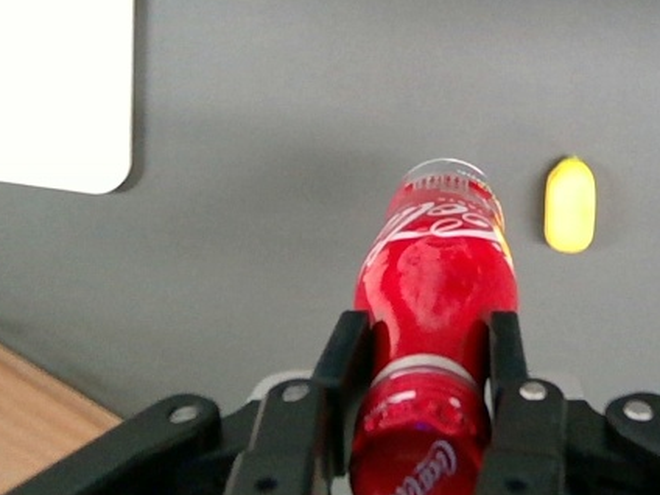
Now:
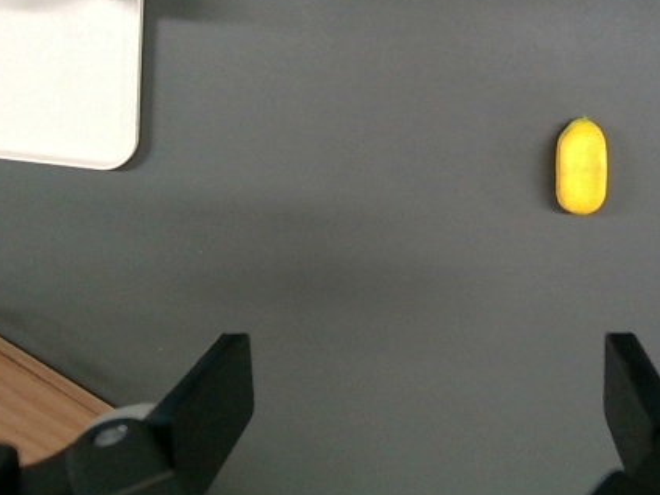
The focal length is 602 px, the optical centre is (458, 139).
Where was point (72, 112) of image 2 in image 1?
[65, 135]
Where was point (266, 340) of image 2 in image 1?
[264, 354]
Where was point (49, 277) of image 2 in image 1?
[47, 293]
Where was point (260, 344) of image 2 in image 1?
[258, 358]
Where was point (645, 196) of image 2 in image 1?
[633, 231]
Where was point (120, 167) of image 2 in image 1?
[114, 190]
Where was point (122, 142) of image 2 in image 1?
[116, 167]
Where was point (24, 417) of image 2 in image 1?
[26, 429]
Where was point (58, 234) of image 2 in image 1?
[54, 252]
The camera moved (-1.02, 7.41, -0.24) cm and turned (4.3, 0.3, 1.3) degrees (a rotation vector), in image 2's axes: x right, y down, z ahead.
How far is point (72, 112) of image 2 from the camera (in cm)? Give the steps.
Same point in image 1: (65, 135)
Lens distortion: small
Without the rotation = (65, 135) rotated by (-4.3, -0.3, -1.3) degrees = (60, 189)
Disparity in y = 189 - 112 = 77 px
Pixels from centre = 189 - 139 = 50 px
Depth = (focal length * move down - pixels from centre * move ahead) / disparity = (602 * 7.41 - 50 * (-0.24)) / 77 = (4460.82 - (-12)) / 77 = 4472.82 / 77 = 58.1 cm
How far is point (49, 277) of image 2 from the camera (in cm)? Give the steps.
Same point in image 1: (47, 293)
Lens distortion: small
Without the rotation = (47, 293) rotated by (-4.3, -0.3, -1.3) degrees = (37, 353)
Disparity in y = 353 - 277 = 76 px
Pixels from centre = 353 - 139 = 214 px
Depth = (focal length * move down - pixels from centre * move ahead) / disparity = (602 * 7.41 - 214 * (-0.24)) / 76 = (4460.82 - (-51.36)) / 76 = 4512.18 / 76 = 59.4 cm
